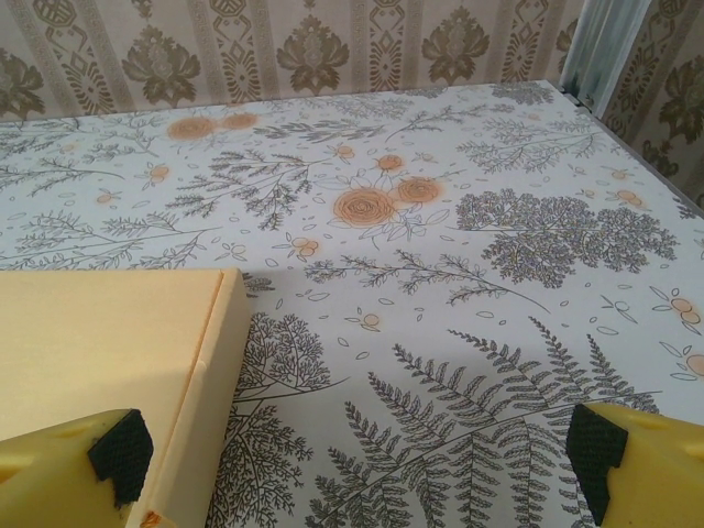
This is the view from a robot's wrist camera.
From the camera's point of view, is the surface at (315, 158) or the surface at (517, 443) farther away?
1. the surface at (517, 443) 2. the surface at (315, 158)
2
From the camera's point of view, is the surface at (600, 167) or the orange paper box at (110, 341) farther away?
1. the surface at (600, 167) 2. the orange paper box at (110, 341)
1
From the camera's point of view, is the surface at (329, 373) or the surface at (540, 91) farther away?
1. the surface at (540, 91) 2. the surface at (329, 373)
1
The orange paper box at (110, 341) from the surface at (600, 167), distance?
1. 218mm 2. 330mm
2
